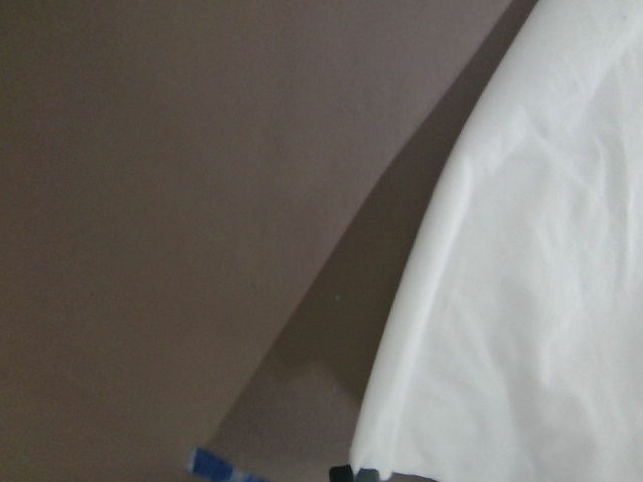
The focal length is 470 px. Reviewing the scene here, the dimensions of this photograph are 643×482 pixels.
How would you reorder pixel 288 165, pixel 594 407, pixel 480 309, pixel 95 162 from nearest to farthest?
1. pixel 95 162
2. pixel 288 165
3. pixel 480 309
4. pixel 594 407

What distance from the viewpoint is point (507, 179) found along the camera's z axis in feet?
0.747

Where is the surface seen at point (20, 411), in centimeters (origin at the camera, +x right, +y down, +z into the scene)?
(-11.0, 6.3, 17.1)

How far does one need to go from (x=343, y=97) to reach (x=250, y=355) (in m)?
0.115

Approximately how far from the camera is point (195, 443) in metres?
0.191

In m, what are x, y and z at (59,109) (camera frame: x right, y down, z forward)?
(-0.093, -0.047, 0.167)

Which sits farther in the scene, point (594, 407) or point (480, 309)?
point (594, 407)

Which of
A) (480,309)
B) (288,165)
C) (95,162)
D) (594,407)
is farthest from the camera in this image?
(594,407)

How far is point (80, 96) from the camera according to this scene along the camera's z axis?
0.169m

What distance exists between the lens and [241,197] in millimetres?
189

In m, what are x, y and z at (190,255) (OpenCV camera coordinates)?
(-0.051, 0.006, 0.185)

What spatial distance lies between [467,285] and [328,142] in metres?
0.095

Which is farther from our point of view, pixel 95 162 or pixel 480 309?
pixel 480 309

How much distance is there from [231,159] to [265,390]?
0.097 meters

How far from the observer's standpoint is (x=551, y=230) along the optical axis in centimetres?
23.6

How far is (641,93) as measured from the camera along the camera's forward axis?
24.5cm

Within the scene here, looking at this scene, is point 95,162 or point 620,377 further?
point 620,377

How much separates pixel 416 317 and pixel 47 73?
0.172 meters

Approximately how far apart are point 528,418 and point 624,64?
188 millimetres

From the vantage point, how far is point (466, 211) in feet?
0.725

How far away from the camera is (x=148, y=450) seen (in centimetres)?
18.6

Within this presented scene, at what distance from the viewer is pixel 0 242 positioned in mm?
165

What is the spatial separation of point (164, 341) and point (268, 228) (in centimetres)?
6.1
